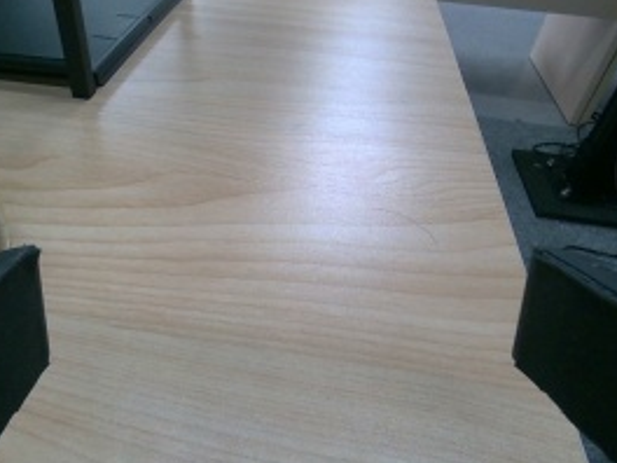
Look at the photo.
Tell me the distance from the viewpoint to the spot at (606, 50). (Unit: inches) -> 64.4 inches
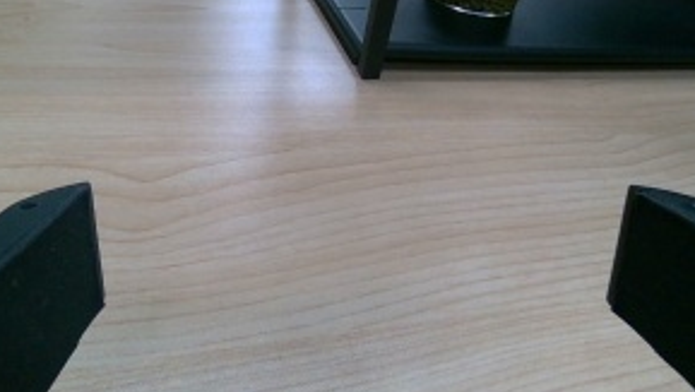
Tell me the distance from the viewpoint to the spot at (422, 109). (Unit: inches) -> 10.1 inches
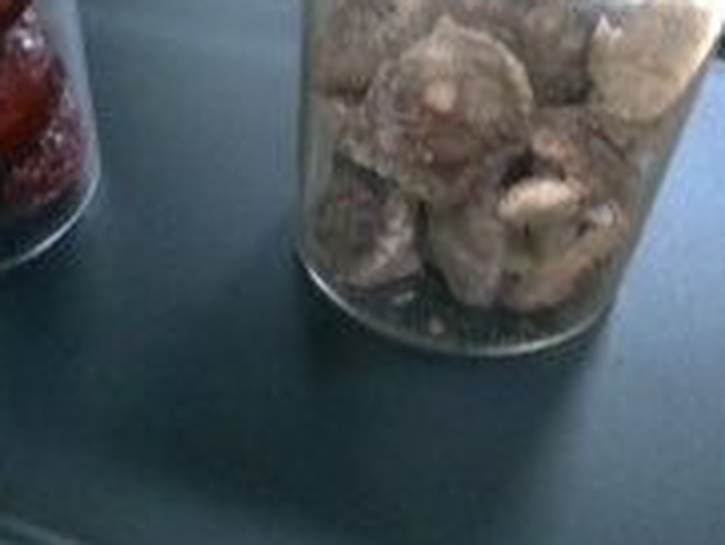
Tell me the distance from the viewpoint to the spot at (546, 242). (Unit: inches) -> 5.6 inches
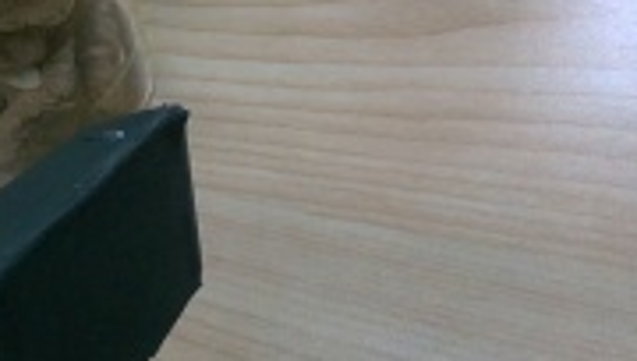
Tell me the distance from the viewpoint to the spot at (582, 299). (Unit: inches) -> 5.7 inches
